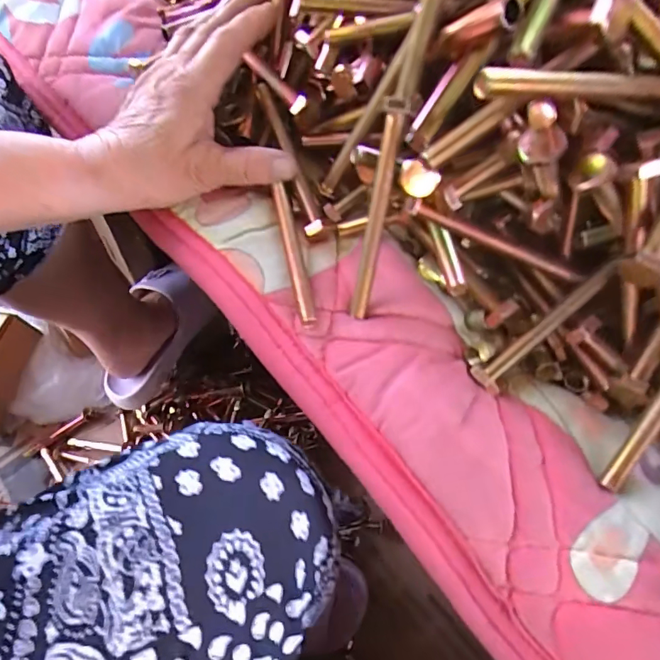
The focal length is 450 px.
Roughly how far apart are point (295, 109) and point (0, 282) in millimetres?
274

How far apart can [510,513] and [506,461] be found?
0.070 ft

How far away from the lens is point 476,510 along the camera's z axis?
186mm

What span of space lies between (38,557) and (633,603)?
0.227 m

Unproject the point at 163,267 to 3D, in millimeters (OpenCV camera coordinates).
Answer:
(-220, -82, 589)

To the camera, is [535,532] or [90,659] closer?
[90,659]

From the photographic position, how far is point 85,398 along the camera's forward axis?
25.43 inches

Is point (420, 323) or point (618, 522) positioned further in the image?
point (420, 323)

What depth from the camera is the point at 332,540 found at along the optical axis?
20.5 cm

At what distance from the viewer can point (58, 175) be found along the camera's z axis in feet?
0.763

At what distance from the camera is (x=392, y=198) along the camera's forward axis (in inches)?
9.43

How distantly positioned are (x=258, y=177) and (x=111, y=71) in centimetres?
15.7

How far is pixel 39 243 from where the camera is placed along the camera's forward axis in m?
0.349

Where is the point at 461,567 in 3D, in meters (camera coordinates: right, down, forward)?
(0.053, 0.096, 0.181)

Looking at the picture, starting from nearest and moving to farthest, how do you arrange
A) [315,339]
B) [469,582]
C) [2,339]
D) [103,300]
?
[469,582] < [315,339] < [103,300] < [2,339]

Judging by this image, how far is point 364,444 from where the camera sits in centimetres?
19.9

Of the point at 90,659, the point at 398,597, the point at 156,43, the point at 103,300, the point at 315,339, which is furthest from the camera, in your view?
the point at 398,597

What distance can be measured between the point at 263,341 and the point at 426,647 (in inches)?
19.49

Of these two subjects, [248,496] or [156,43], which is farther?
[156,43]

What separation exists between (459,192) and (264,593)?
194 mm

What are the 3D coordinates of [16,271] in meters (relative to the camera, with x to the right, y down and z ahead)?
(-0.248, -0.046, 0.353)

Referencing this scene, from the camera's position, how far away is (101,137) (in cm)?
24.4

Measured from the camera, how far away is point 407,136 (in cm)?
22.1
